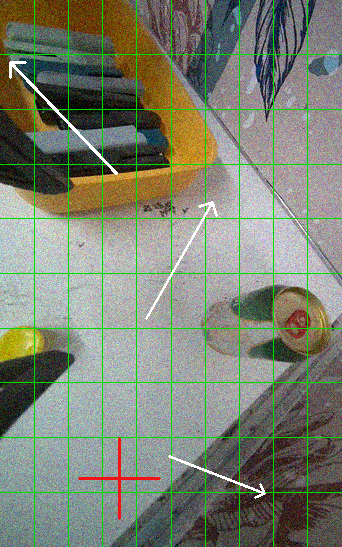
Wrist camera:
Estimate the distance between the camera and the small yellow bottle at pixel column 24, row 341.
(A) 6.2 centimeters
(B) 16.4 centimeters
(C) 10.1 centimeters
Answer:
B
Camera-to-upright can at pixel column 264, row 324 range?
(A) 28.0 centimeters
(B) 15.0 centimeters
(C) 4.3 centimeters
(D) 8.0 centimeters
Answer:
B
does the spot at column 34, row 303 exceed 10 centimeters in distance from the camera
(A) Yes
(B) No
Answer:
A
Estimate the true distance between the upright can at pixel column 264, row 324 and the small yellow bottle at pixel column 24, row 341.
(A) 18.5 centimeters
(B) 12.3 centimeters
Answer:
A
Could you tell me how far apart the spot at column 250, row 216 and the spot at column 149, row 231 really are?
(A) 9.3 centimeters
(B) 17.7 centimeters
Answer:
B
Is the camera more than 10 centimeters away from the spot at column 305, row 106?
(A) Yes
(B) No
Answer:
A
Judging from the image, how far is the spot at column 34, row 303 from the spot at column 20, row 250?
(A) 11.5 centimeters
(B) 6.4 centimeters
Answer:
B
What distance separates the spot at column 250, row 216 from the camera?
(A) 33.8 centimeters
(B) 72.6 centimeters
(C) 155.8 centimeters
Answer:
A
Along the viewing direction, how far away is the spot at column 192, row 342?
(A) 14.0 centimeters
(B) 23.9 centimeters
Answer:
B
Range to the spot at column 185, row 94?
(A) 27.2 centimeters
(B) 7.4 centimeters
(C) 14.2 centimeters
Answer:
A
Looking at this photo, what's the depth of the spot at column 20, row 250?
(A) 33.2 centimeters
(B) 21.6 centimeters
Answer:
B
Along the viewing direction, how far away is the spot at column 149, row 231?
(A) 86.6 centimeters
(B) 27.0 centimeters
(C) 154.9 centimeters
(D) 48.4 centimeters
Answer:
B
